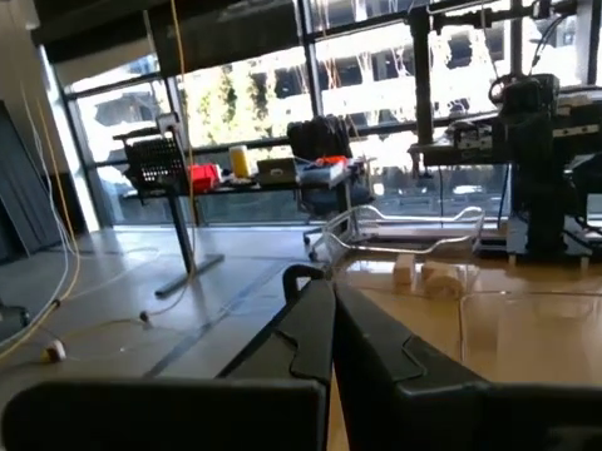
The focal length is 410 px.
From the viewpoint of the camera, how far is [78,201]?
13.739ft

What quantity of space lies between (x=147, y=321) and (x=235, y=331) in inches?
24.20

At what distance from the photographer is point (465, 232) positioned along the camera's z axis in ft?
2.544

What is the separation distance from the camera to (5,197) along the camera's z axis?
366.2 cm

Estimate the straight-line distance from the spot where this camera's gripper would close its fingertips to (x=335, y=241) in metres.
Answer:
0.730

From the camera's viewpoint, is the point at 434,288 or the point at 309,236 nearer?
the point at 434,288

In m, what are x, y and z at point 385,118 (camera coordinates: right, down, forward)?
(0.665, -0.844, 3.216)

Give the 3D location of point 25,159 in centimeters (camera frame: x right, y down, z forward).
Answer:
(-265.7, -63.5, 384.2)

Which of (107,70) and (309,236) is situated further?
(107,70)

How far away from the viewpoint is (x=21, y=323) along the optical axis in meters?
2.498

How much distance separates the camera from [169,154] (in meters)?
2.277

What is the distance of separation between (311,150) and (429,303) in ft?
7.479

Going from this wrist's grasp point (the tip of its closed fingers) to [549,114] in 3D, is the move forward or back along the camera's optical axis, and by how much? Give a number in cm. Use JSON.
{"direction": "forward", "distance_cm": 45.7}

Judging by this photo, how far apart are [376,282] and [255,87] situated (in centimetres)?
306.5

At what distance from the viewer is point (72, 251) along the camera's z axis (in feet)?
13.155

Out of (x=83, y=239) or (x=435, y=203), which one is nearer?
(x=435, y=203)

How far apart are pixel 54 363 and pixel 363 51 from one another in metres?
2.893

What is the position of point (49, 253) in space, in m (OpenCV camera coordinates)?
(-2.538, 0.285, 4.020)

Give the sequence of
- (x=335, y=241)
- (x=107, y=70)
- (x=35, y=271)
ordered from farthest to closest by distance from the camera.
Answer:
(x=107, y=70) > (x=35, y=271) > (x=335, y=241)

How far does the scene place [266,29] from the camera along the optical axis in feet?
10.711

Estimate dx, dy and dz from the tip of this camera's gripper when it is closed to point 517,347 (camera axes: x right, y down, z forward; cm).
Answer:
(25.7, 13.0, 38.8)

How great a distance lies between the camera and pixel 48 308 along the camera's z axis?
2.728 meters

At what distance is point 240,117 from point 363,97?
109.6cm

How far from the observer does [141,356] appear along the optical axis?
2.013 meters

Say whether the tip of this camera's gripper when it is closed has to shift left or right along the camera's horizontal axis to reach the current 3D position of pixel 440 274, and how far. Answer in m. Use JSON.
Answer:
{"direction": "right", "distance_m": 0.218}

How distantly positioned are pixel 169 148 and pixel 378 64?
176.0 cm

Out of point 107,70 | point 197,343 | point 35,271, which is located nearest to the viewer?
point 197,343
